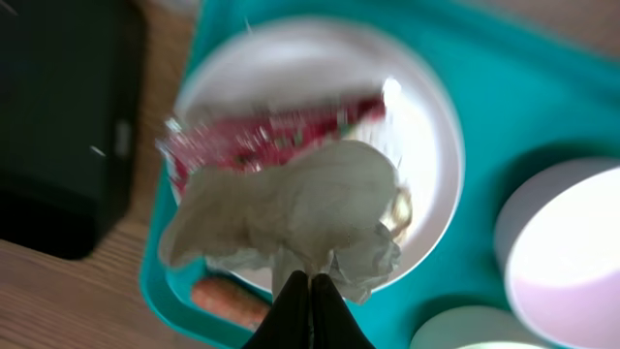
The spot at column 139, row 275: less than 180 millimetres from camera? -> Nope.
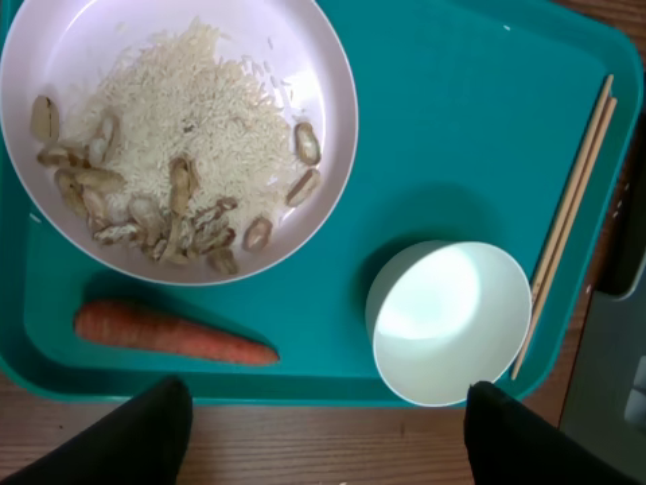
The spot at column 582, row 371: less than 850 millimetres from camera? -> Yep.
